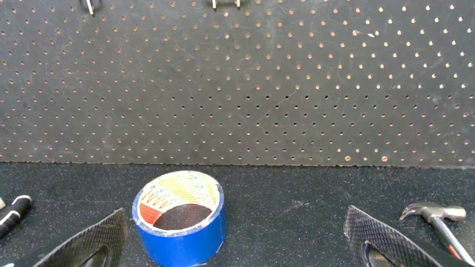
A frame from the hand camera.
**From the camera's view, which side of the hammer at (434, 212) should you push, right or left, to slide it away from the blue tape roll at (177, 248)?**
Left.

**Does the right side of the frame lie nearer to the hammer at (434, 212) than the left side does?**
Yes.

